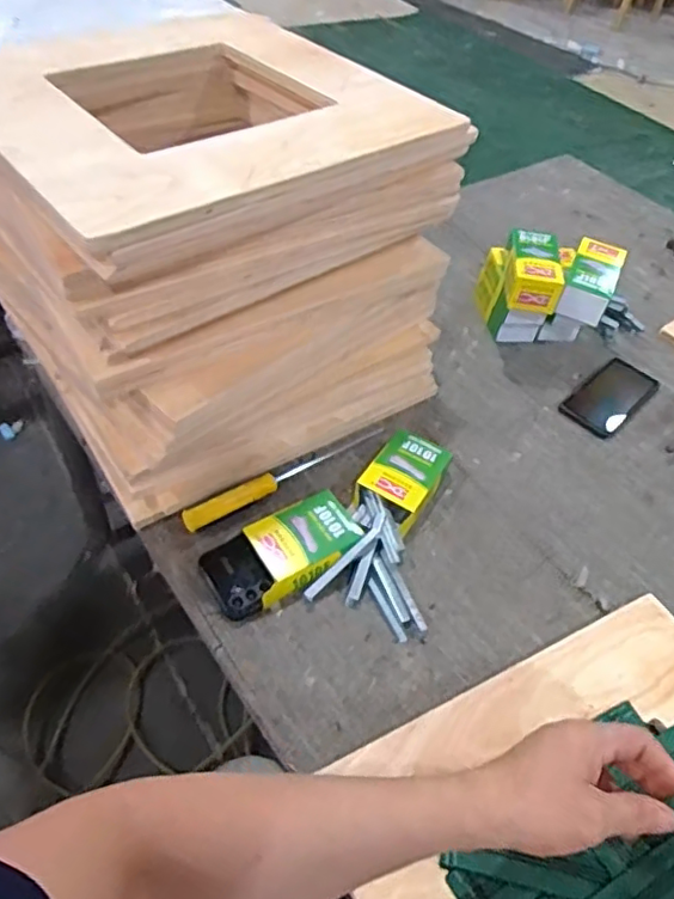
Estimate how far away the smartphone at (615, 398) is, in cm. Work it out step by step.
Opposite edges: (637, 369), (580, 426)
Real size across the view ≈ 11.5 cm
Size in the image = √((637 - 580)² + (426 - 369)²) = 81 px
Focal length ≈ 680 px
Depth = focal length × real size / size in the image = 680 × 11.5 / 81 = 96.5 cm
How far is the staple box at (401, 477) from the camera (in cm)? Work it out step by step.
Opposite edges: (451, 452), (401, 535)
Real size across the view ≈ 11.5 cm
Size in the image = √((451 - 401)² + (535 - 452)²) = 97 px
Depth = focal length × real size / size in the image = 680 × 11.5 / 97 = 80.6 cm
